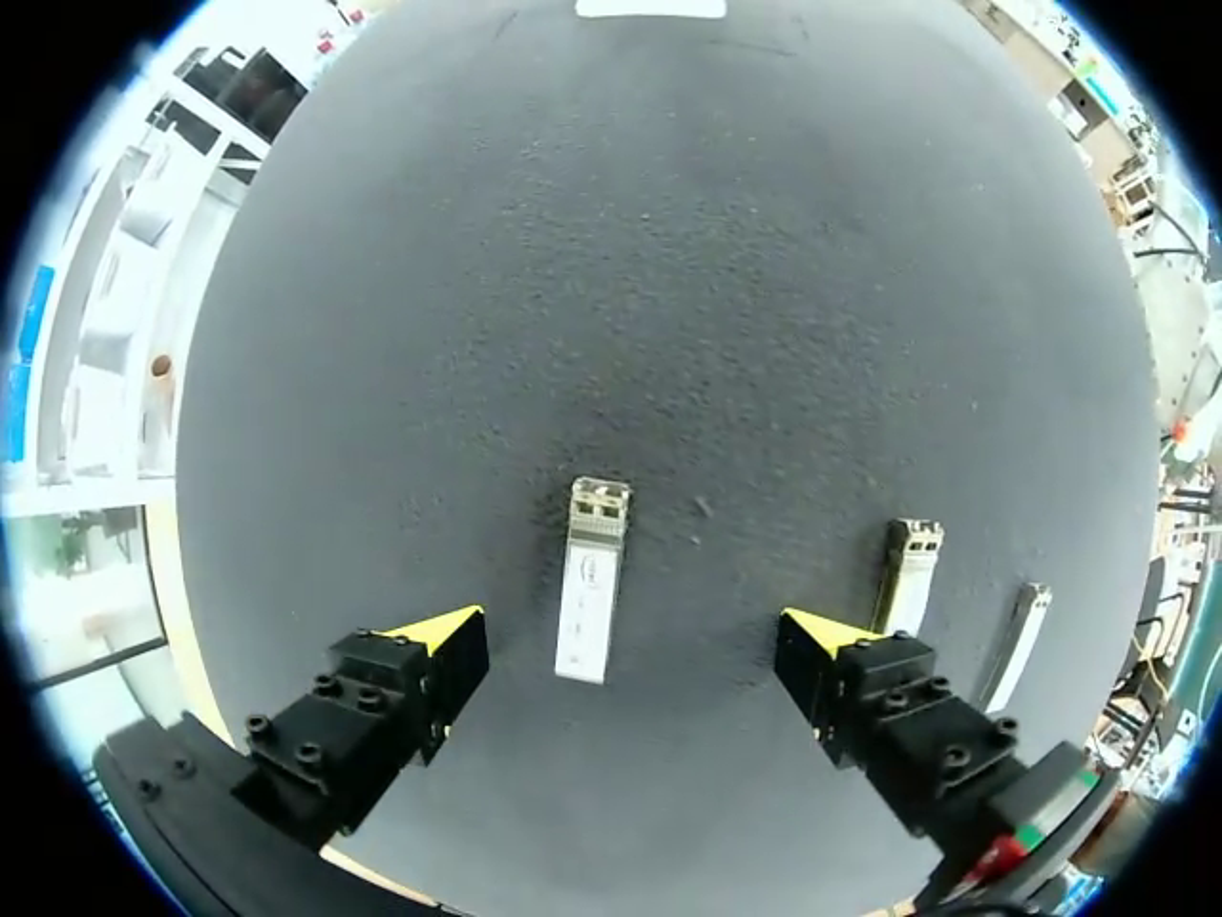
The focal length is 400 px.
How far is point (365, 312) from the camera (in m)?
0.109
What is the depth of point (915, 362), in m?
0.097
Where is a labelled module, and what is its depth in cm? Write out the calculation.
Position in the image: (596, 501)
Endpoints: (563, 577), (616, 583)
Size in the image = sqrt((616 - 563)**2 + (583 - 577)**2) = 53 px
Actual size ~ 1.4 cm
Depth = focal length * actual size / size in the image = 400 * 1.4 / 53 = 10.6 cm
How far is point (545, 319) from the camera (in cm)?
10.4
